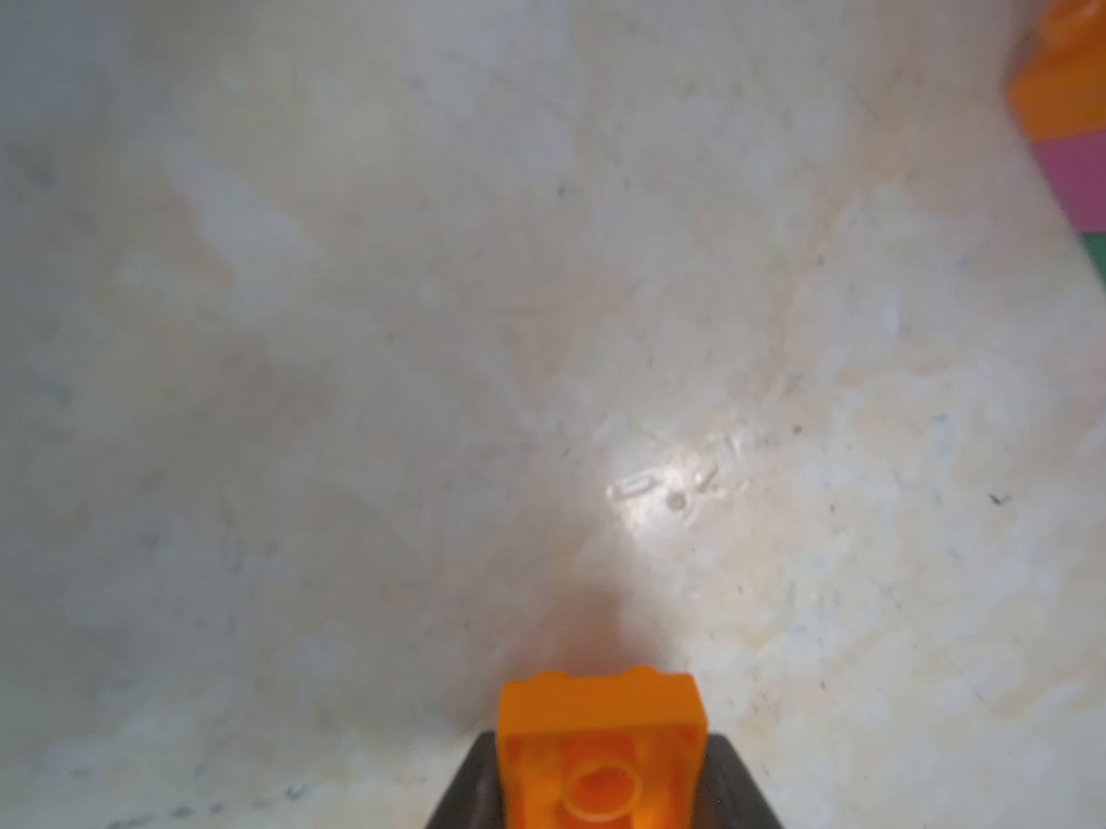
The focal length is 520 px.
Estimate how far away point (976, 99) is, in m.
0.078
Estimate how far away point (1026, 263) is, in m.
0.089
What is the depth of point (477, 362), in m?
0.076
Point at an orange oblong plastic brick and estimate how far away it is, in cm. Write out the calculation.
Pixel: (596, 742)
Edges: (502, 780), (697, 780)
Size in pixels = 697 − 502 = 195 px
Real size ≈ 3.0 cm
Distance = focal length × real size / size in pixels = 520 × 3.0 / 195 = 8.0 cm
